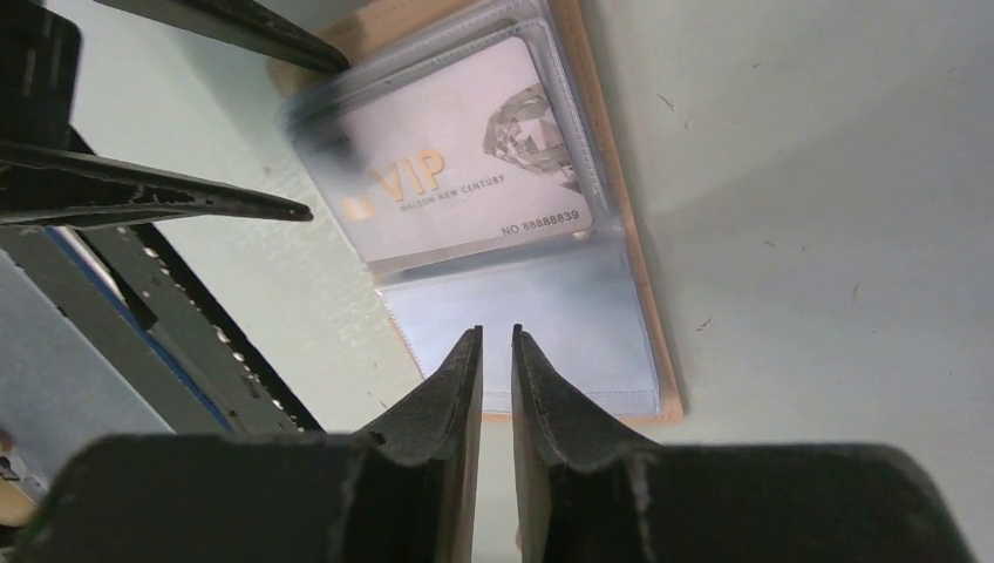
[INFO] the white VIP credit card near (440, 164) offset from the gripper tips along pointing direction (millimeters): 40
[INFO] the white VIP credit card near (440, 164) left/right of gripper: left
